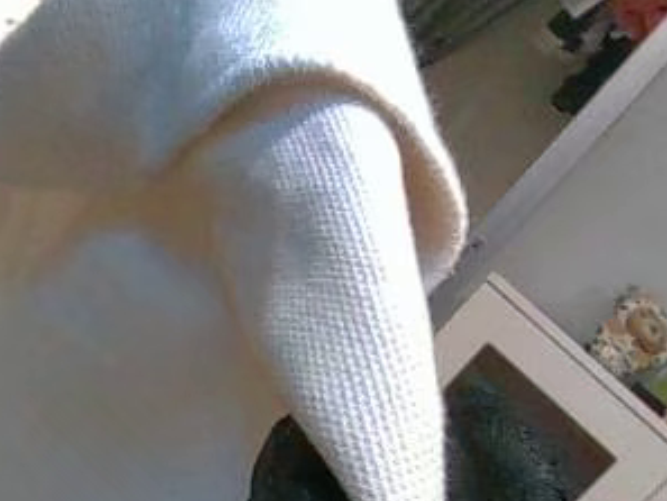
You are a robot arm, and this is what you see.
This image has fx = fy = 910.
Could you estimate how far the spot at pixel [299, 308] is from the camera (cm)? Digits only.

7.3

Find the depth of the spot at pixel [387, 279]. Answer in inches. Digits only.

2.9

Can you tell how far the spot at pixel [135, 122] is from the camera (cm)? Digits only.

9.8

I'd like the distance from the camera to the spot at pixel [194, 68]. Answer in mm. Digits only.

89

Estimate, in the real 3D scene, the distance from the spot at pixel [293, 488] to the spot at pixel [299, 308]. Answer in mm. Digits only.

14

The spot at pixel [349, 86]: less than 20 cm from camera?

Yes.

